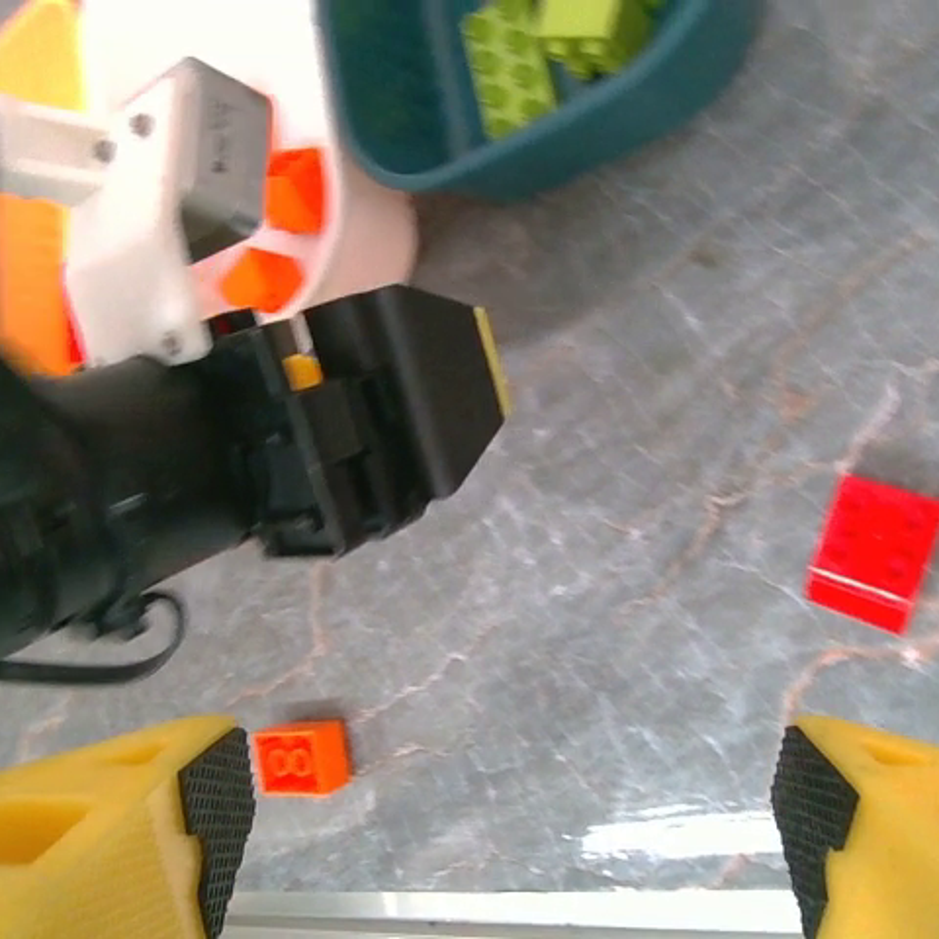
Compared to the orange lego @ (x=302, y=758), which way vertically is the orange brick @ (x=294, y=177) in the image, down or up? up
Quick one: in the image, is the orange lego @ (x=302, y=758) right of the lime green lego @ (x=511, y=77) or left of it? left
To back the gripper away from the orange brick @ (x=294, y=177) along the image's horizontal axis, should it move left or right? right
